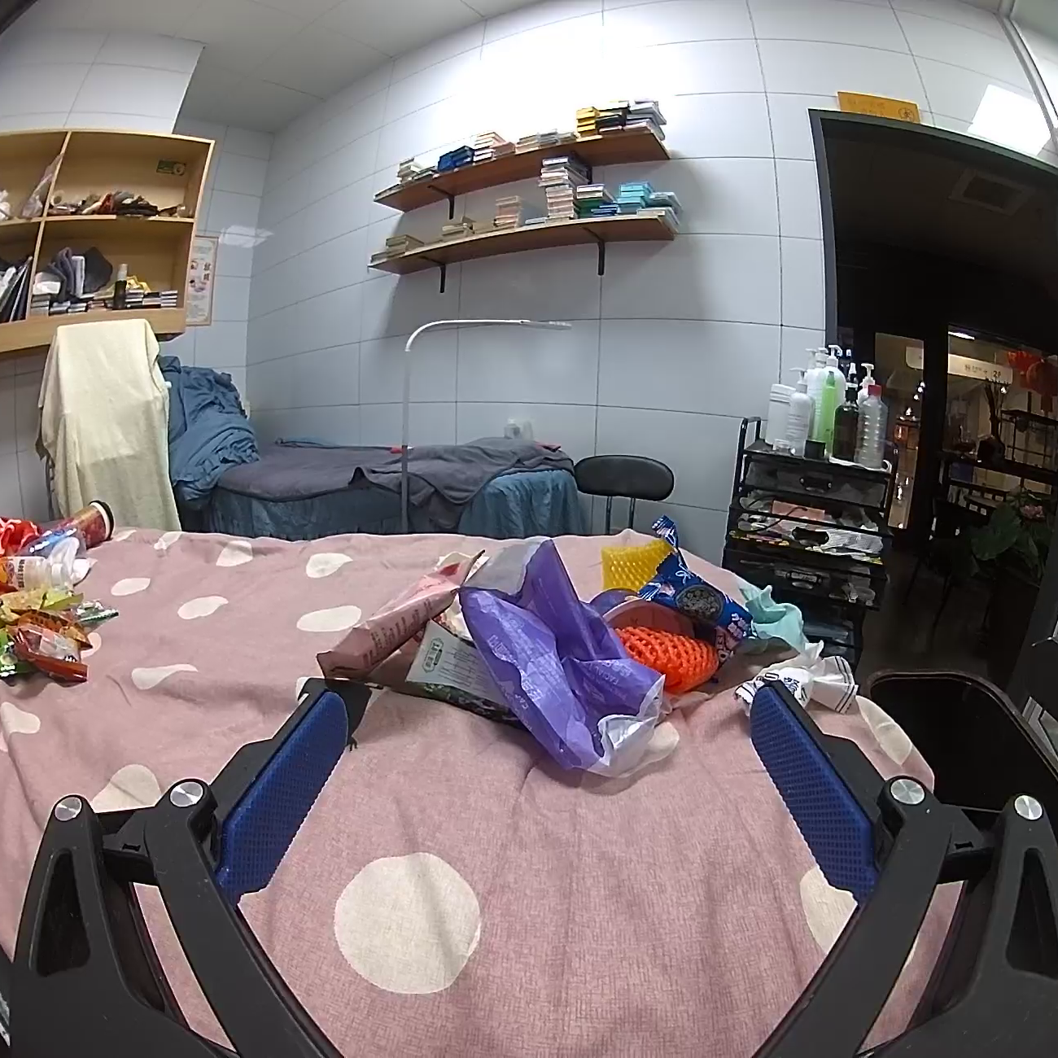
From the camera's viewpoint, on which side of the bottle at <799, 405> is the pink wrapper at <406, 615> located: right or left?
left
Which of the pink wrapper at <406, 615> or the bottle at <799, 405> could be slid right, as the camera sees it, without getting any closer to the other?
the bottle
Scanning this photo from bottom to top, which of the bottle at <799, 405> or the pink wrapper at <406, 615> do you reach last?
the bottle
